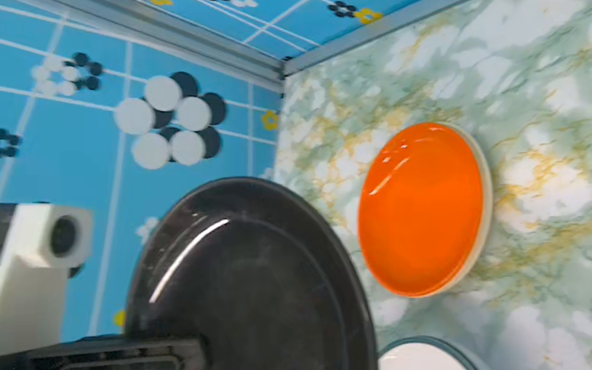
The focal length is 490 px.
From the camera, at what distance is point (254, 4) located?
0.643m

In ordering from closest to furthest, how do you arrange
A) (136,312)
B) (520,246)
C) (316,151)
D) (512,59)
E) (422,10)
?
(136,312)
(520,246)
(512,59)
(422,10)
(316,151)

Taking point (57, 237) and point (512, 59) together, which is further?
point (512, 59)

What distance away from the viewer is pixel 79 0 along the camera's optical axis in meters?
0.664

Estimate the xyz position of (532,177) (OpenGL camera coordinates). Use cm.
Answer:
(19.1, 0.6, -36.1)

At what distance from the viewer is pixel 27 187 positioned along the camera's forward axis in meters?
0.649

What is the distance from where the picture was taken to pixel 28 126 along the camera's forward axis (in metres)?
0.650

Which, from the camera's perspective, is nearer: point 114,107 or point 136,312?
point 136,312

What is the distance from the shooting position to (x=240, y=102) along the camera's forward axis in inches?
31.29

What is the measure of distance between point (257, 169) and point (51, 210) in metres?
0.504

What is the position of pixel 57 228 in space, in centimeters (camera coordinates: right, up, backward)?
(-12.1, -2.1, -30.1)

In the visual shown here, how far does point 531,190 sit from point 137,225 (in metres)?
0.519

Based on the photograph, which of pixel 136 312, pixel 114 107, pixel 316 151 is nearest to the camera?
pixel 136 312

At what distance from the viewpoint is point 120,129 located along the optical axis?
0.703 meters

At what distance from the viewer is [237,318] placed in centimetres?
26.1

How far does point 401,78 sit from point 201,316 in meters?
0.333

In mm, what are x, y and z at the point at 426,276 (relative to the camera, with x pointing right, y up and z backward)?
(118, -75, -418)

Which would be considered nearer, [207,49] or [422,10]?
[422,10]

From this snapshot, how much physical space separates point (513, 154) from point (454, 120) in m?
0.078

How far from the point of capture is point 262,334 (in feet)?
0.824

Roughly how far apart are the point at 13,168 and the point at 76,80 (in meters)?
0.119

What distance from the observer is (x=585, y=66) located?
0.336 metres

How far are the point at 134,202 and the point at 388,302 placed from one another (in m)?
0.384
